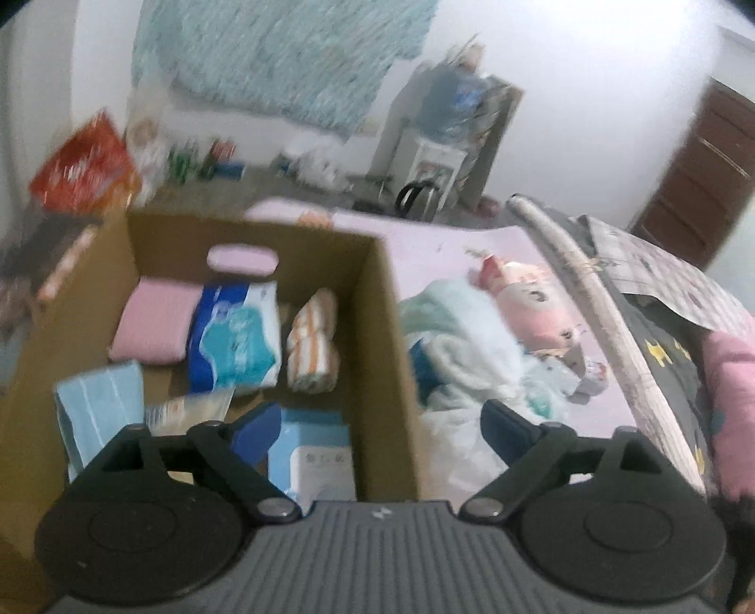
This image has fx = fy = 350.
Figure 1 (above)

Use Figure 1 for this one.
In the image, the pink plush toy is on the right.
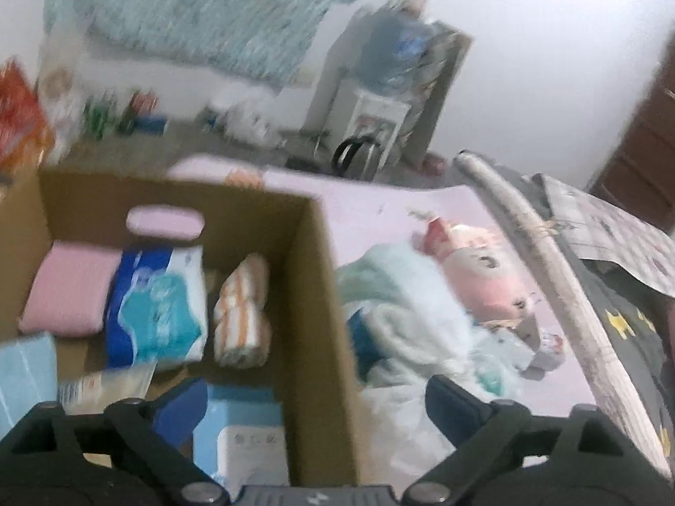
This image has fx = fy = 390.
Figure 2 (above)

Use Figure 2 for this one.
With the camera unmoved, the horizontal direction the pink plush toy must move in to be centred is left.
